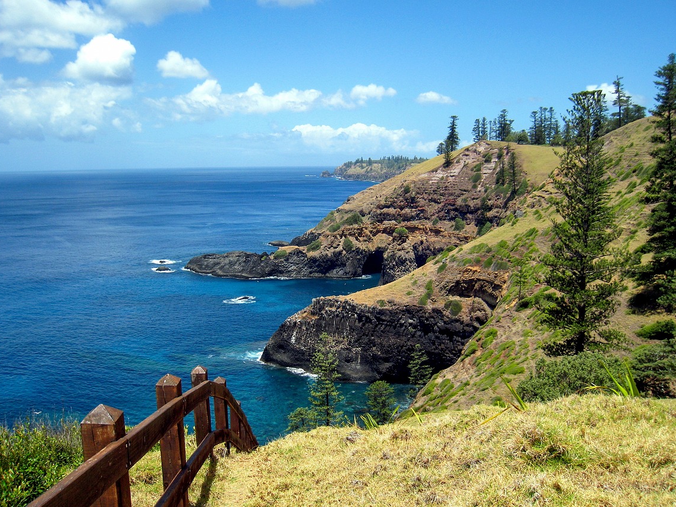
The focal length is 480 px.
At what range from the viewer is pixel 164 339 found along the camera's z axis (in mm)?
61863

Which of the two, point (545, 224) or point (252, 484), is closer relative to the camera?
point (252, 484)

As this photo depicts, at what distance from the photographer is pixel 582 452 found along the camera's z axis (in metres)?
6.91

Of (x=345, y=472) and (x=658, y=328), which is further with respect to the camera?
(x=658, y=328)

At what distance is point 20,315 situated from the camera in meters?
68.2

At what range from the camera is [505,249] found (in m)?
62.1

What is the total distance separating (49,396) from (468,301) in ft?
150

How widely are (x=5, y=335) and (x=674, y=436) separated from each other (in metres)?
71.6

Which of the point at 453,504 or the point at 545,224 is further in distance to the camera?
the point at 545,224

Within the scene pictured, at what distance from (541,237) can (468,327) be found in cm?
1432

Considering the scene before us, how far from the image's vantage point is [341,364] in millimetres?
56622

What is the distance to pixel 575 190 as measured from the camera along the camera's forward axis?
99.9 ft

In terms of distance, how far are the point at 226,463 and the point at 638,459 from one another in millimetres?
6577

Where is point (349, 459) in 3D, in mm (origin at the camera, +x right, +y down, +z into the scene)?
(218, 3789, 8867)

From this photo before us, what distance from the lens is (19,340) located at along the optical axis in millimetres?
59122

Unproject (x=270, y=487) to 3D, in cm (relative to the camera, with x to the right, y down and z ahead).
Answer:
(-107, 373, 768)

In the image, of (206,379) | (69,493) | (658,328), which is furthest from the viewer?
(658,328)

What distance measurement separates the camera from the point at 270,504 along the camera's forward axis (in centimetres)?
709

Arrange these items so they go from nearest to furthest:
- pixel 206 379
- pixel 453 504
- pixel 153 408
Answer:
pixel 453 504
pixel 206 379
pixel 153 408

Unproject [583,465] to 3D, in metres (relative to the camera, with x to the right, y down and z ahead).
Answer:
(3.42, 2.95, 6.72)

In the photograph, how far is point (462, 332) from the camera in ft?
186

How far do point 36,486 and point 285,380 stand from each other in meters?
46.0

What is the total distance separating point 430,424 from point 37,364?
5598cm
